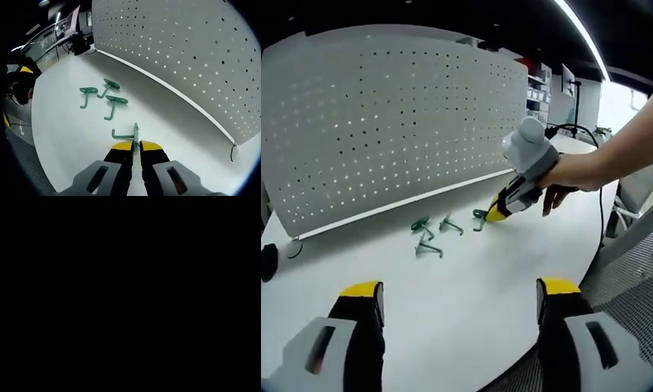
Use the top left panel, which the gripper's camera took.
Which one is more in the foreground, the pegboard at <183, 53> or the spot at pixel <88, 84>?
Looks like the pegboard at <183, 53>.
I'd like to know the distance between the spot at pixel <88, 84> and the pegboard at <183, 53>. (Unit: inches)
Somewhere around 9.0 in.
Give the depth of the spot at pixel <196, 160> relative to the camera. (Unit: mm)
Around 100 mm.
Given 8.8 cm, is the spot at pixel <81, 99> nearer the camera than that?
Nope.
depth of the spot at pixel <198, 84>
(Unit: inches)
That's 5.6 in.
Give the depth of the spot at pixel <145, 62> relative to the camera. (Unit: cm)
It's about 20.9 cm away.
